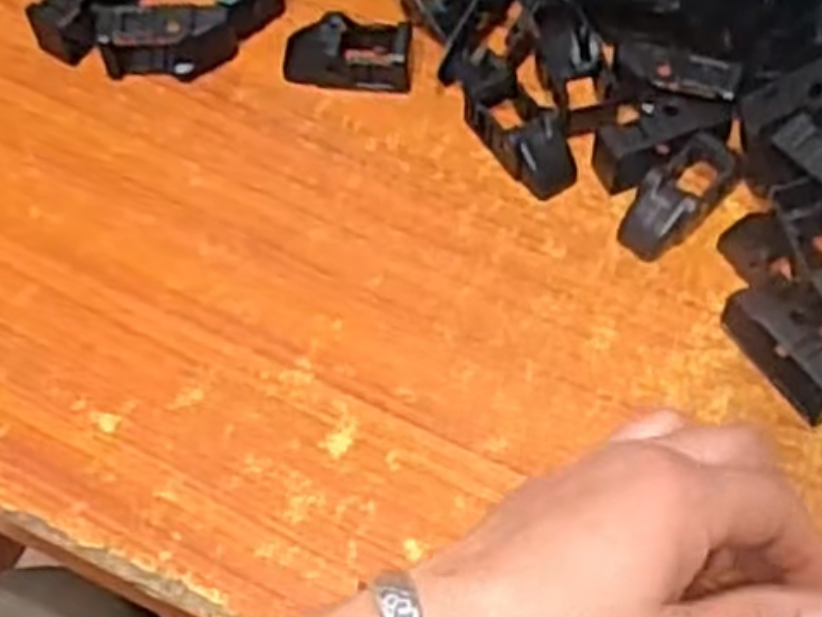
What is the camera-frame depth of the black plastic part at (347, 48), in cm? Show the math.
Edges: (285, 47), (411, 58)
True span parallel to the image plane ≈ 4.9 cm
Span in the image = √((411 - 285)² + (58 - 47)²) = 126 px
Focal length ≈ 1190 px
Distance = focal length × true span / span in the image = 1190 × 4.9 / 126 = 46.3 cm
